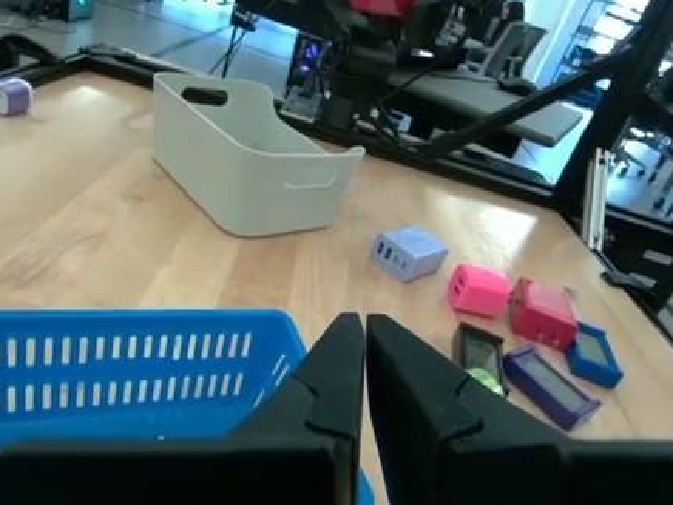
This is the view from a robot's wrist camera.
Input: From the camera, how far is the red block at (544, 320)? Roughly is fine. Tell me briefly.
Output: 41cm or so.
Input: is the pink block at (477, 292) thinner than 2.9cm across
Output: No.
Input: Between the pink block at (477, 292) and the red block at (544, 320), what's the distance? Roughly is fine. Tell me briefly.
Output: It comes to 6cm.
